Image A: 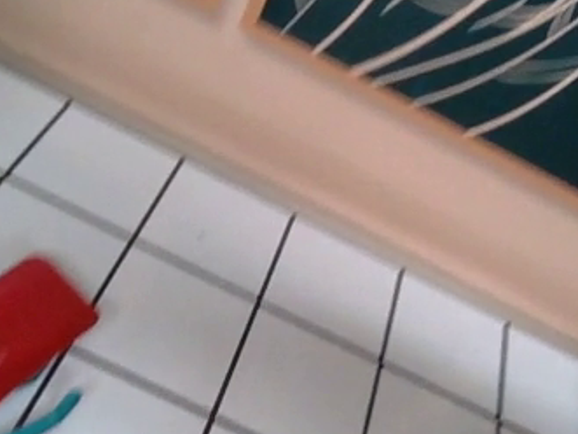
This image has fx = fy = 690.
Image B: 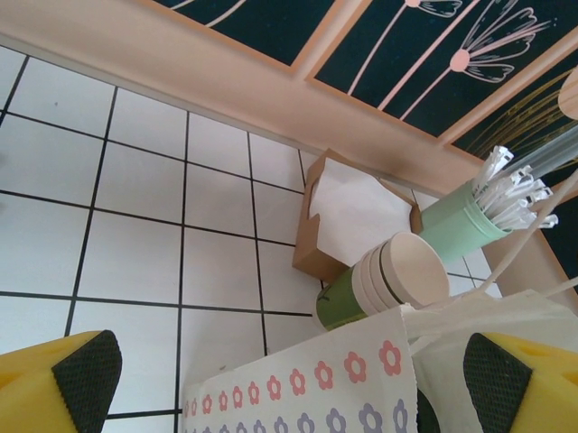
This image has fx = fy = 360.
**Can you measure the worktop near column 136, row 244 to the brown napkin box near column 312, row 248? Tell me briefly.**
It's about 21.1 centimeters.

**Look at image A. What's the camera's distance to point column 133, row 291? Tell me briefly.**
That's 45.8 centimeters.

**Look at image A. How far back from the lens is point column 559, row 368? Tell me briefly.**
Looks like 56.9 centimeters.

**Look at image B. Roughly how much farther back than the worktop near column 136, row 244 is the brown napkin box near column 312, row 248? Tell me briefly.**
7.5 centimeters farther.

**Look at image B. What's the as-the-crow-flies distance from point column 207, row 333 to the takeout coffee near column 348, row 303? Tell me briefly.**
Around 15.8 centimeters.

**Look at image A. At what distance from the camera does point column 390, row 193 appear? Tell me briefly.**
Approximately 57.6 centimeters.

